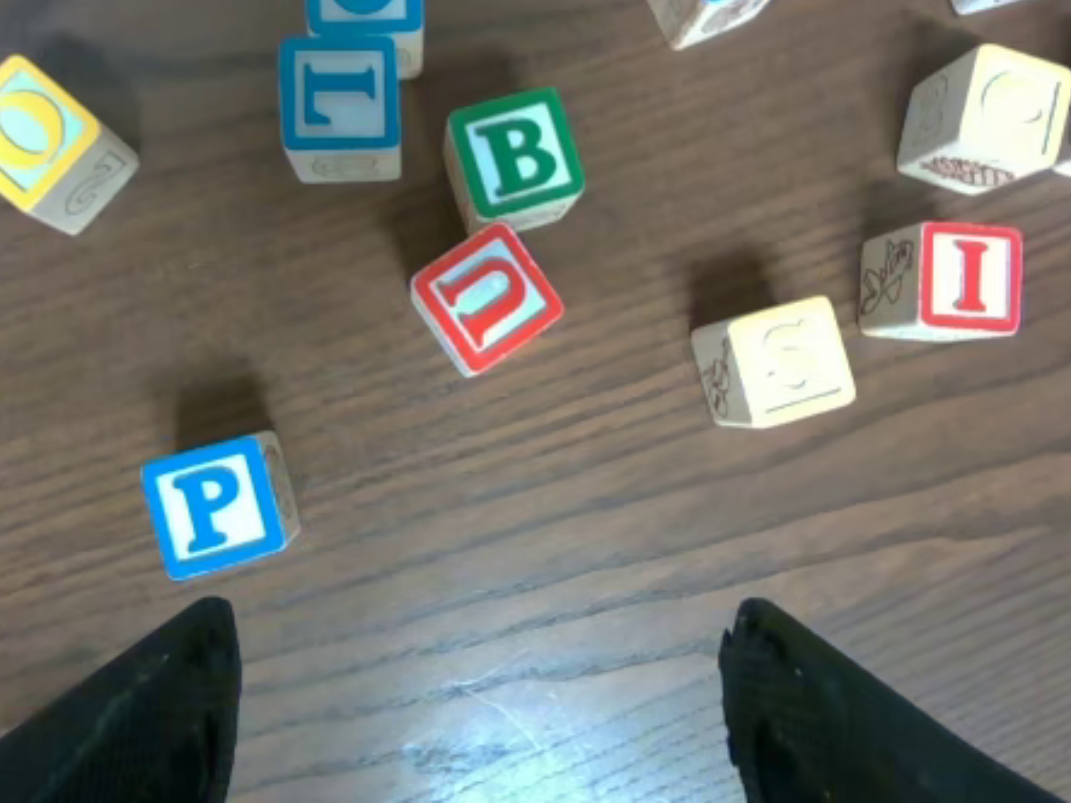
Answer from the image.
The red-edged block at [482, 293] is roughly 31 mm across.
